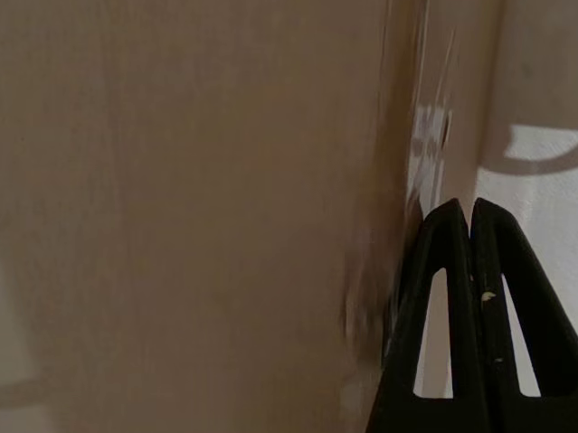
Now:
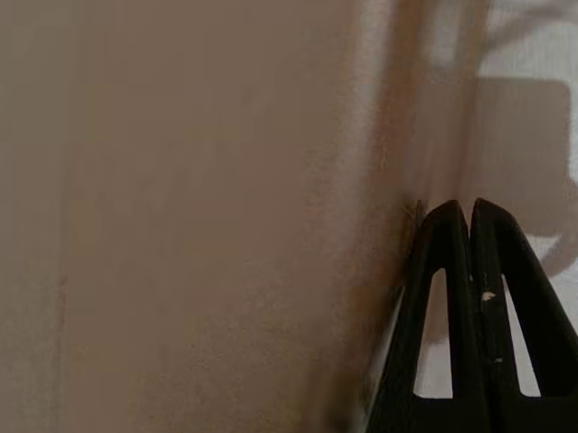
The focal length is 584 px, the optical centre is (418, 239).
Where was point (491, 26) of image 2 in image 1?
out of view
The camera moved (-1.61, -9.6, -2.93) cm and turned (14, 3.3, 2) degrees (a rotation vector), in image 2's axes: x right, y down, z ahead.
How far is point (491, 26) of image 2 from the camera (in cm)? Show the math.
Match in image 1: out of view, so can't triangulate
Estimated depth ≈ 19.6 cm
